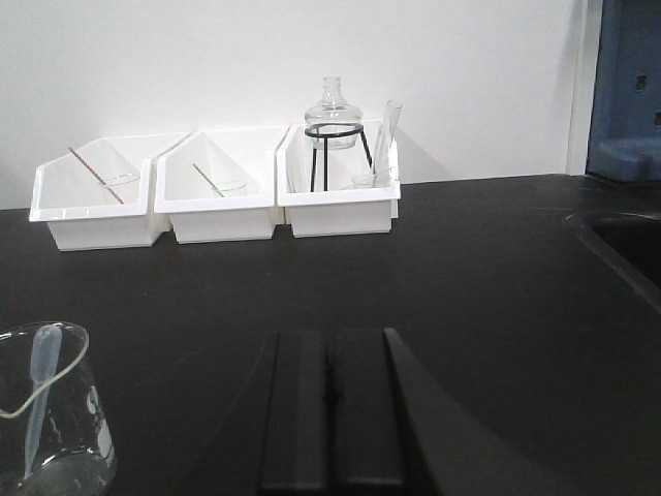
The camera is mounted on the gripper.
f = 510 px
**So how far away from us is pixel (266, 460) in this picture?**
7 centimetres

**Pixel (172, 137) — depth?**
82 centimetres

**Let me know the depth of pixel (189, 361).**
43 centimetres

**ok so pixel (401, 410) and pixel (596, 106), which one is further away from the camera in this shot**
pixel (596, 106)

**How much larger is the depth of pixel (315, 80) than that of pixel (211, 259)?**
16 centimetres

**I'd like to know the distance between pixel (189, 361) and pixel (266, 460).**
38 centimetres

